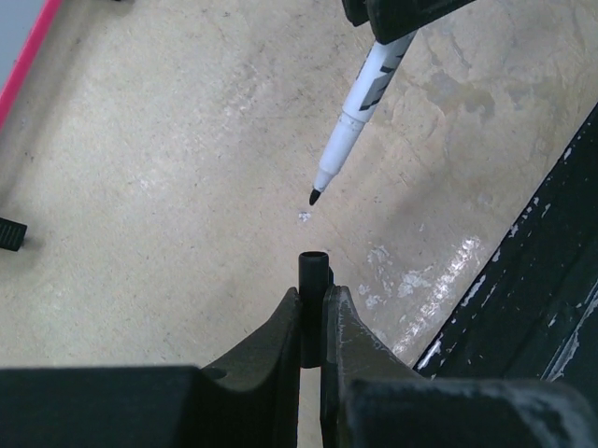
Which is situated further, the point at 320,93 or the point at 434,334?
the point at 320,93

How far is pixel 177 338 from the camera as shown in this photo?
20.3 cm

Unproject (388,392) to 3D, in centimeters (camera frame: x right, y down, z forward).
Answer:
(0.9, 1.6, 3.8)

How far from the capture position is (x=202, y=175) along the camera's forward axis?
22.3cm

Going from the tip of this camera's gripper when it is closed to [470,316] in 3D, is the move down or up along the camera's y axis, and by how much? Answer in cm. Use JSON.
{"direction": "down", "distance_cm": 2.6}

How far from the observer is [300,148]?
0.758 ft

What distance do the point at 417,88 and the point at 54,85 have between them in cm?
20.6

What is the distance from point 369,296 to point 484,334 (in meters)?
0.068

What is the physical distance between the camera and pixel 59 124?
225 mm

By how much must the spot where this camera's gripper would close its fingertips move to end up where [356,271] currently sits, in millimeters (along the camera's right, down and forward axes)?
(23, 0, 69)

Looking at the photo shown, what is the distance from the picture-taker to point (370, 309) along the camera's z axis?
213 mm

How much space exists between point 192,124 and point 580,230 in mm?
239

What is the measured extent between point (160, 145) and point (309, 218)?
90mm

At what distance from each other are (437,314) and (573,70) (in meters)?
0.199

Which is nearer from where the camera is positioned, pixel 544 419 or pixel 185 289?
pixel 544 419

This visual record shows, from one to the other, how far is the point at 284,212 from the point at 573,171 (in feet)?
0.611

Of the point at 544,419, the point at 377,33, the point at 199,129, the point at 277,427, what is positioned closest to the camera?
the point at 544,419

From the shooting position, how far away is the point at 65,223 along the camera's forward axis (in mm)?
213

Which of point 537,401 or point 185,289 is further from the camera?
point 185,289

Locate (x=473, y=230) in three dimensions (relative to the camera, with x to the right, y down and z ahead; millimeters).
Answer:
(103, 4, 227)

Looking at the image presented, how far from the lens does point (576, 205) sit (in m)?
0.233

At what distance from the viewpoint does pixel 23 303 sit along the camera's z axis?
20.3 centimetres

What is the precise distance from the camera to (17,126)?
0.732 ft

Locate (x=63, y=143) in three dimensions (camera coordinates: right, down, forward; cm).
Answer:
(-12.2, -4.2, 22.2)

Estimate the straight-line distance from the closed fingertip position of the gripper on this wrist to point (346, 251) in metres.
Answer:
0.074

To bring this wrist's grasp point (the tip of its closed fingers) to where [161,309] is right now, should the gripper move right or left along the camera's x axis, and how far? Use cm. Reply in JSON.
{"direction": "left", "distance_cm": 7.6}

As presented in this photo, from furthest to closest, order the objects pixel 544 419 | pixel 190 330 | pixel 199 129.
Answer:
pixel 199 129
pixel 190 330
pixel 544 419
